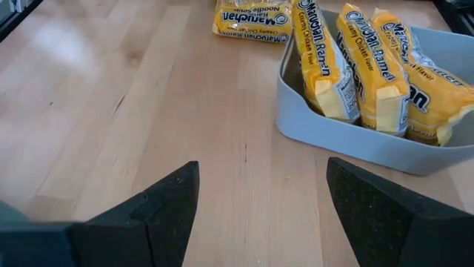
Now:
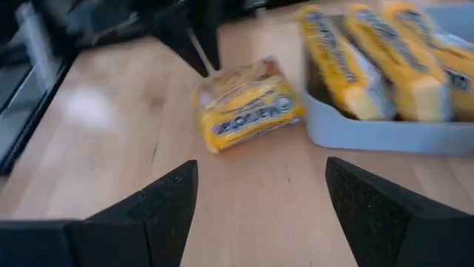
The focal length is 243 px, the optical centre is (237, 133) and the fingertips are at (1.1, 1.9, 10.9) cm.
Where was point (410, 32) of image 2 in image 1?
[391, 43]
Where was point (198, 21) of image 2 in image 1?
out of view
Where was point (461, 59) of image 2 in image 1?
[426, 79]
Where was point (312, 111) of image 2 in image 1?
[282, 95]
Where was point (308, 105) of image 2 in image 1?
[280, 88]
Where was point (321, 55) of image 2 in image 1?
[305, 44]
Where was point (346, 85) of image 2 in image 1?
[319, 77]
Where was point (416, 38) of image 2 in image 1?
[394, 50]
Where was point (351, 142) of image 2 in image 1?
[312, 137]
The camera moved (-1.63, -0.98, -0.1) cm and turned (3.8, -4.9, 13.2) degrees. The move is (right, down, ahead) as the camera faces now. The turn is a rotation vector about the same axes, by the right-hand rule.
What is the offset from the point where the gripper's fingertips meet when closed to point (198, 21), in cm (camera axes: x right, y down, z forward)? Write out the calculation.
In image 1: out of view, so can't triangulate
Depth ≈ 25.2 cm
Right of the camera = (x − centre x) × depth ÷ focal length = (198 − 237) × 25.2 ÷ 243 = -4.0 cm
Down from the camera = (y − centre y) × depth ÷ focal length = (21 − 133) × 25.2 ÷ 243 = -11.6 cm
From the fingertips = (right, down, depth) − fingertips = (-4.0, -11.6, 25.2) − (1.1, 1.9, 10.9) = (-5.1, -13.5, 14.3) cm
Between the fingers? no
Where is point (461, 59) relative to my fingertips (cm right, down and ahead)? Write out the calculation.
In image 1: (426, 79)
Lens distortion: small
Corrected for the turn = (426, 79) rotated by (-3.8, 4.9, -13.2) degrees = (441, 46)
Disparity in x = 441 − 461 = -20 px
Pixels from centre = 441 − 237 = 204 px
Depth = (focal length × move right − pixels from centre × move ahead) ÷ disparity = (243 × (-1.63) − 204 × (-0.1)) ÷ (-20) = (-396.09 − (-20.4)) ÷ (-20) = -375.69 ÷ (-20) = 18.8 cm
Right of the camera ≈ 17.5 cm
Down from the camera ≈ -5.7 cm
From the fingertips = (right, down, depth) − fingertips = (17.5, -5.7, 18.8) − (1.1, 1.9, 10.9) = (16.4, -7.6, 7.9) cm
Between the fingers? no
